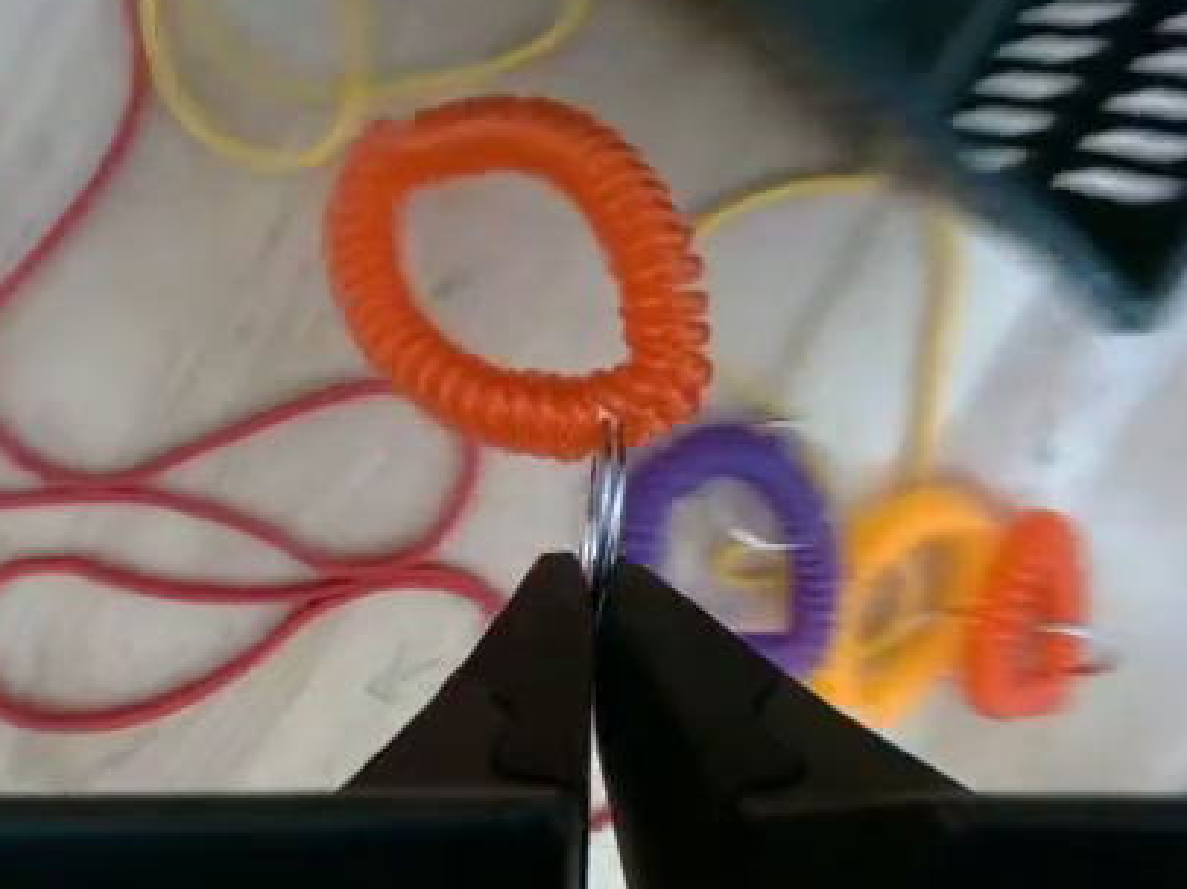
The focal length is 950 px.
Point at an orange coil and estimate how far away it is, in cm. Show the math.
Location: (527, 410)
Endpoints: (478, 97), (554, 458)
Size in pixels = sqrt((554 - 478)**2 + (458 - 97)**2) = 369 px
True size ~ 4.4 cm
Distance = focal length * true size / size in pixels = 950 * 4.4 / 369 = 11.3 cm
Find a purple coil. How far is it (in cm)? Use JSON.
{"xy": [723, 451], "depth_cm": 17.2}
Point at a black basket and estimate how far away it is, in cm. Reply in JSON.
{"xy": [1086, 30], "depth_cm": 15.4}
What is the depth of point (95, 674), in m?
0.15
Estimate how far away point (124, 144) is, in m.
0.13
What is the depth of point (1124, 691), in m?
0.25
